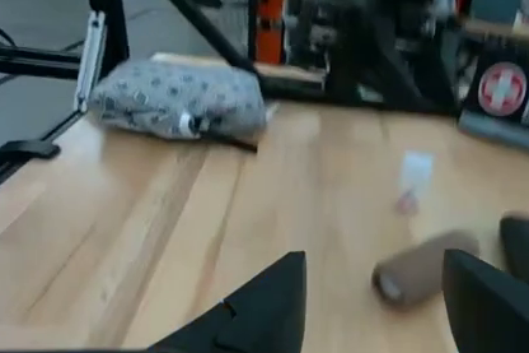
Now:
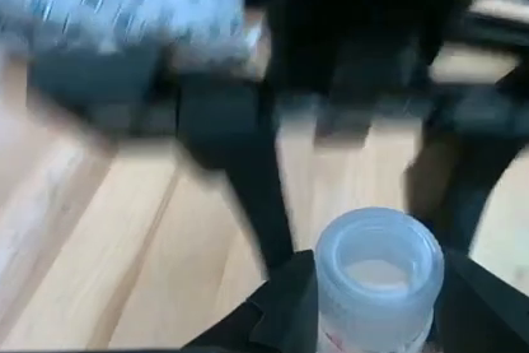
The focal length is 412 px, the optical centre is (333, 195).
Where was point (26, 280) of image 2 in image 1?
[160, 238]
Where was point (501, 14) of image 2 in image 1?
hidden
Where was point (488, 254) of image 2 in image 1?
[436, 220]
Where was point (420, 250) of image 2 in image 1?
moved
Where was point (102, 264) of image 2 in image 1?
[202, 230]
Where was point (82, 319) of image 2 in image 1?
[197, 254]
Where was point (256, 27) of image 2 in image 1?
[268, 109]
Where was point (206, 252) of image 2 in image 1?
[262, 224]
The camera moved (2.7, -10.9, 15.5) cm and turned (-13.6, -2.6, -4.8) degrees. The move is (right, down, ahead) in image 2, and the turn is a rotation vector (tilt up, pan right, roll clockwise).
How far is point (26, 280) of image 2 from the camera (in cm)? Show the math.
Match in image 1: (160, 238)
Lens distortion: small
With the camera's turn undone = (160, 238) rotated by (13.6, 2.6, 4.8) degrees = (182, 126)
Parallax in x = 182 − 26 = 156 px
Pixels from centre = 182 − 333 = -151 px
Depth = (focal length × move right − pixels from centre × move ahead) ÷ parallax = (412 × 2.7 − (-151) × 15.5) ÷ 156 = (1112.4 − (-2340.5)) ÷ 156 = 3452.9 ÷ 156 = 22.1 cm
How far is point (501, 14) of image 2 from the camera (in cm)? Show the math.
Match in image 1: hidden, so can't triangulate
Depth ≈ 53.0 cm
